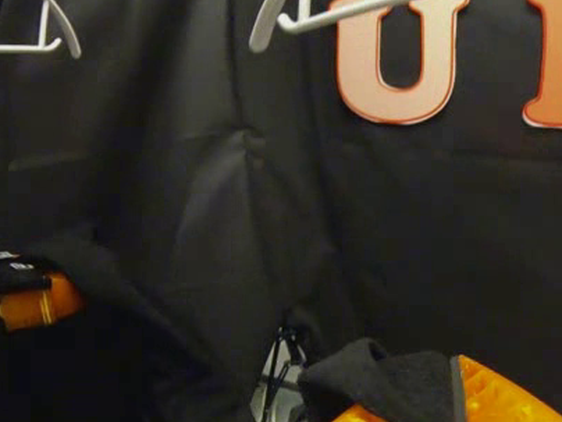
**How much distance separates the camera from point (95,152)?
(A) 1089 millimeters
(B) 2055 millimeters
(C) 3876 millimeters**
(A)

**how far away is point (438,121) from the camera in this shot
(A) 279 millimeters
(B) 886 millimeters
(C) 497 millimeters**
(B)

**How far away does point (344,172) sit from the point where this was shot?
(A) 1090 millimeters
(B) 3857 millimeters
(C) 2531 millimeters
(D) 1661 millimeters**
(A)

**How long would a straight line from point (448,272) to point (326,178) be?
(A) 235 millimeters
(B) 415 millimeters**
(B)

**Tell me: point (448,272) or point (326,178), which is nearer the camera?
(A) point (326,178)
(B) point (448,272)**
(B)

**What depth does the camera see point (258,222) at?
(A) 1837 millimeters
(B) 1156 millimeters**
(B)

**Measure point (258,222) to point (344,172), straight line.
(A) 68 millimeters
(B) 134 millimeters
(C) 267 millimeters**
(C)

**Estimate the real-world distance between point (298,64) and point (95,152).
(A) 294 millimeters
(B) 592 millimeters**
(B)

